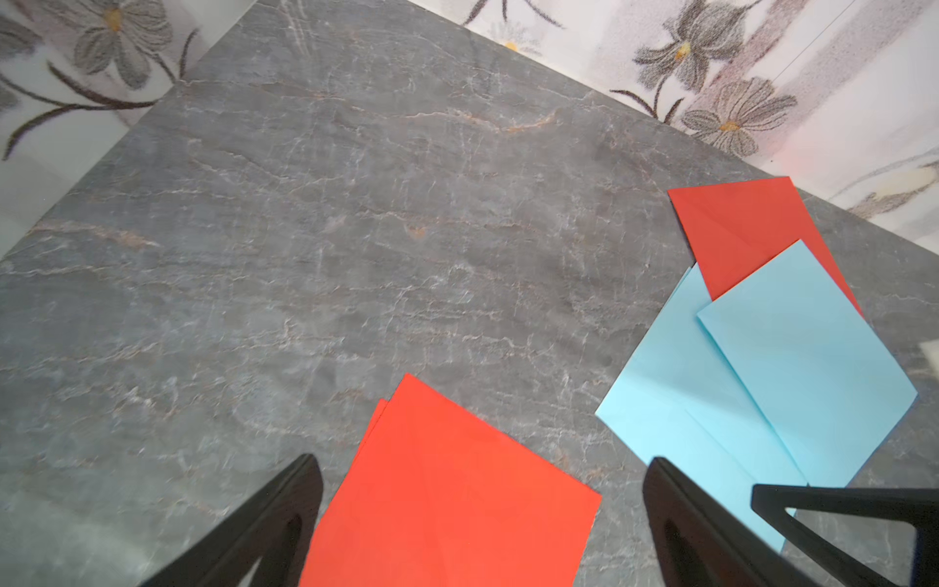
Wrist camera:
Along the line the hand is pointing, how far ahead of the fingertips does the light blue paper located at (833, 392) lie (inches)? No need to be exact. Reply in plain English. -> Still 8 inches.
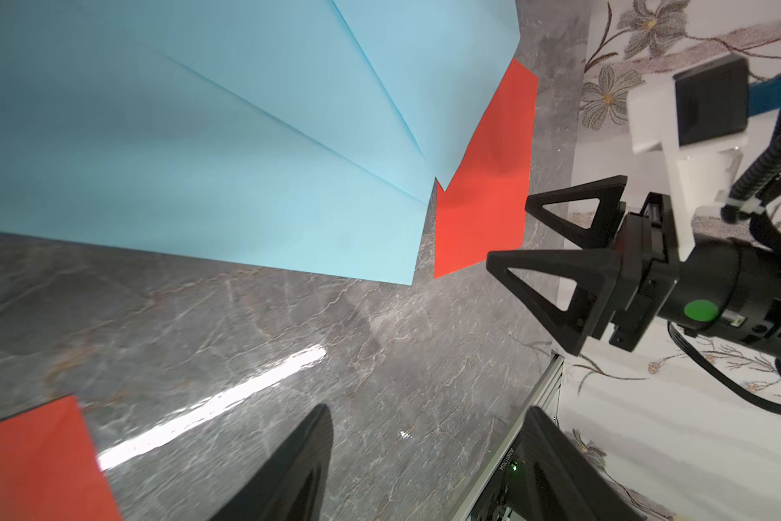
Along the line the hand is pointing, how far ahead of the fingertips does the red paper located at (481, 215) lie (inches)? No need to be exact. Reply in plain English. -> Still 9 inches.
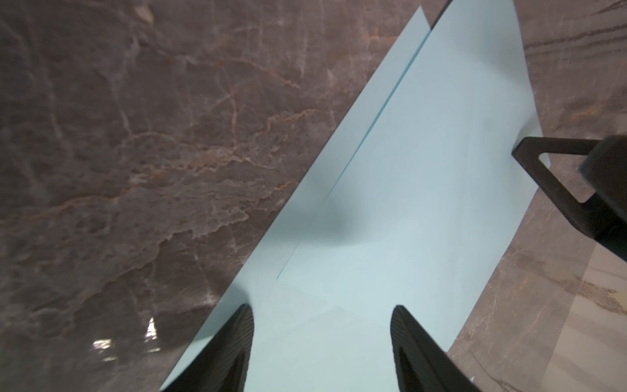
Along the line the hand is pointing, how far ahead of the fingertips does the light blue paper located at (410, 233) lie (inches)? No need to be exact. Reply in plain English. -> Still 2 inches.
